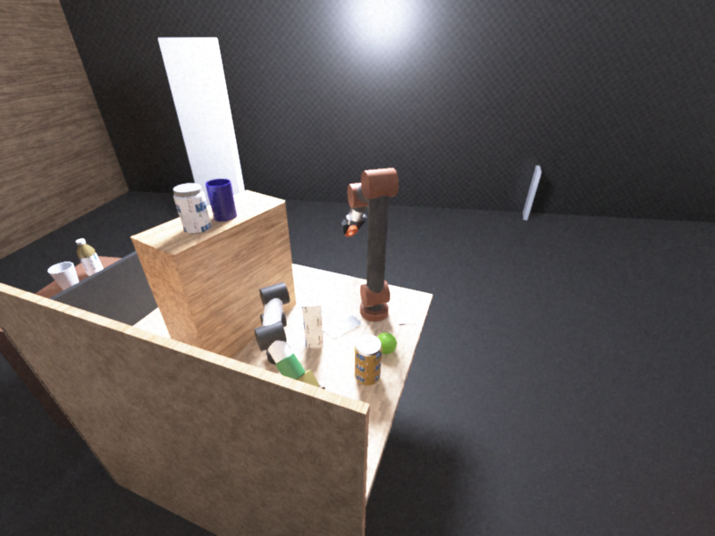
Check which of the mug at (222, 199) and the spot at (365, 294) is farther from the camera. Answer: spot at (365, 294)
Quick one: depth of the jar at (367, 360), in centimetres? Leave out the unit. Answer: 106.2
Is the phone at (342, 327) more in the foreground than the spot at (190, 340)? Write 1 for yes and 0 for no. Answer: 0
